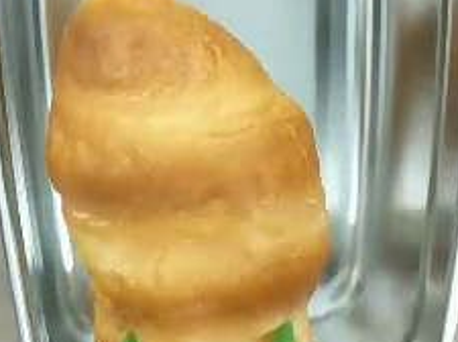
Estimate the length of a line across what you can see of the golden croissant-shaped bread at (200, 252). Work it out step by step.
True span ≈ 4.1 cm
Edges: (92, 283), (326, 218)
Apparent span = √((326 − 92)² + (283 − 218)²) = 243 px
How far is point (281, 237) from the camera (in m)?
0.118
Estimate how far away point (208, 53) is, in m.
0.114
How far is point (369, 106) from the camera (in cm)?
23.6
